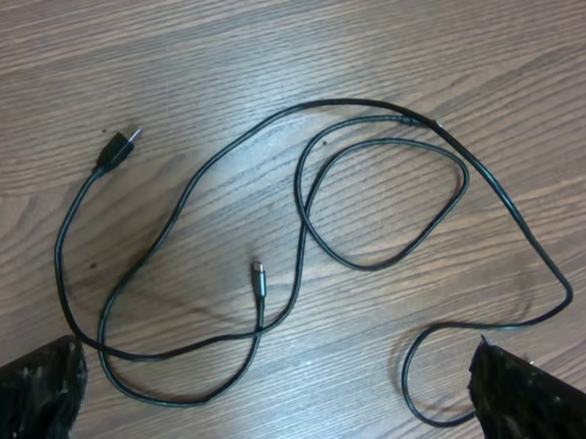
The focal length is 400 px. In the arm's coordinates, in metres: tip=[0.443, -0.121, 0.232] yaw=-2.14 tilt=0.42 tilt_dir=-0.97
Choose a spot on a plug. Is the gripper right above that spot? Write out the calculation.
Plug: at (117, 149)
Going straight down, the gripper lands at: (234, 239)
Error right in the image ≈ -0.088 m
Error up in the image ≈ 0.071 m
Image right, in the arm's axes = (cos(yaw), sin(yaw)) = (cos(-2.14), sin(-2.14)) = (-0.539, -0.842)
Image up, in the arm's axes = (-sin(yaw), cos(yaw)) = (0.842, -0.539)
Move = error right × image right + error up × image up = -0.088 × (-0.539, -0.842) + 0.071 × (0.842, -0.539) = (0.107, 0.036) m
Goal = tip + move = (0.443, -0.121) + (0.107, 0.036) = (0.550, -0.085) m
Length of the move = √(0.107² + 0.036²) = 0.113 m
Lined up (within 0.02 m)? 0.113 ≥ 0.02, so no
